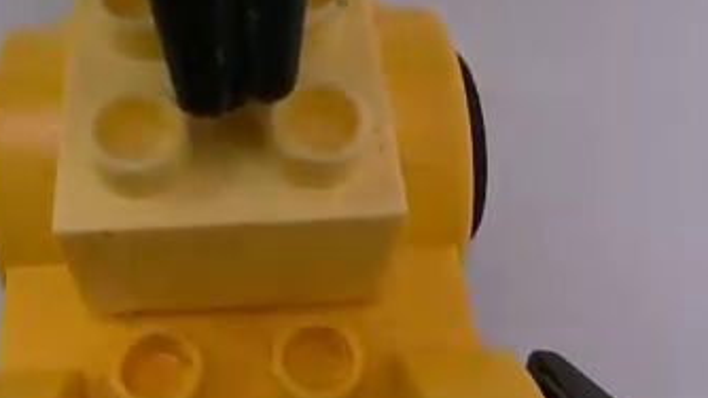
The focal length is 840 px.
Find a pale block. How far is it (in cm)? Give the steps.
Pixel: (229, 229)
Endpoints: (58, 169), (390, 110)
Size in pixels = √((390 - 58)² + (169 - 110)²) = 337 px
Real size ≈ 3.3 cm
Distance = focal length × real size / size in pixels = 840 × 3.3 / 337 = 8.2 cm
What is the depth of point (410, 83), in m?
0.096
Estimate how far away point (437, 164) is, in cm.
9.5
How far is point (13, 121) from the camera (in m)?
0.094
